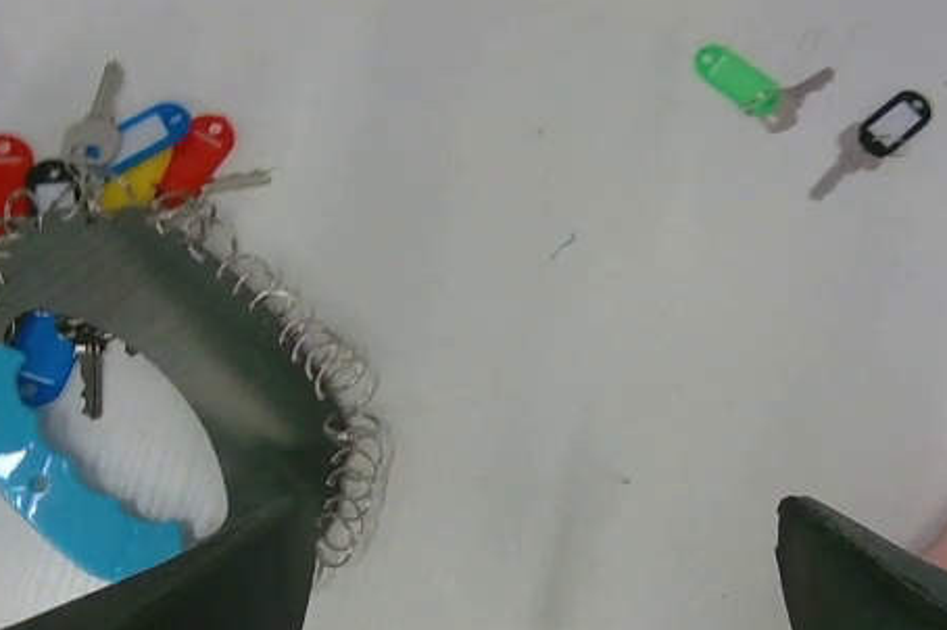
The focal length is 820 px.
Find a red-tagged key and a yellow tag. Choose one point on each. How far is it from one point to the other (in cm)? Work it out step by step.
Red-tagged key: pixel (209, 140), depth ~ 35.7 cm
Yellow tag: pixel (134, 186), depth ~ 34.6 cm
Difference in the image plane ~ 3.6 cm
Depth difference = 35.7 - 34.6 = 1.1 cm
Total distance = sqrt(difference in the image plane**2 + depth difference**2) = sqrt(3.6**2 + 1.1**2) = 3.8 cm
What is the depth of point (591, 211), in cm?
38.1
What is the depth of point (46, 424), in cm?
32.5
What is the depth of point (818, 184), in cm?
40.4
